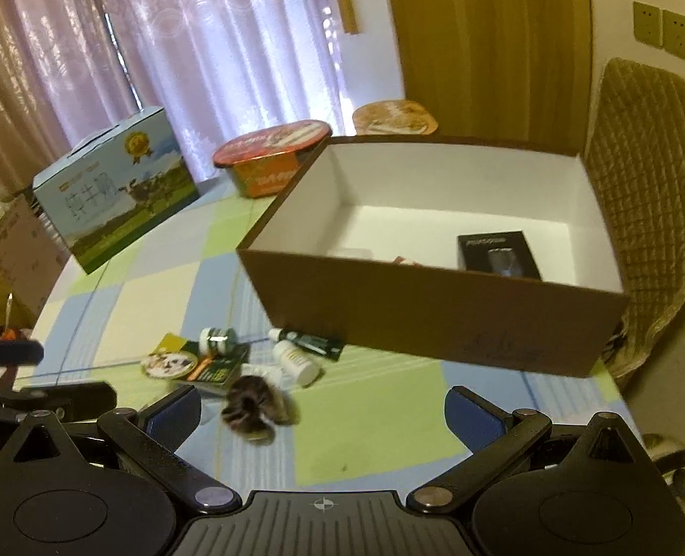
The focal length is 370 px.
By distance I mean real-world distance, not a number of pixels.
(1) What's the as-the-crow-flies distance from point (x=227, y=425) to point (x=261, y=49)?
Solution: Just about 136.4 cm.
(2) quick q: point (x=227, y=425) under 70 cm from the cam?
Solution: yes
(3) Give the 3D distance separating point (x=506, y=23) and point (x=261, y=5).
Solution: ~94.6 cm
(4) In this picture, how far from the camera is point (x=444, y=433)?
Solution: 29.1 cm or so.
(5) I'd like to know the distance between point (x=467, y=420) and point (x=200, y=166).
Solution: They're about 156.0 cm apart.
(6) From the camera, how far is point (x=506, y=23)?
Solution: Estimated at 57.9 cm.
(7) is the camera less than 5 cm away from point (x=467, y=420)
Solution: no
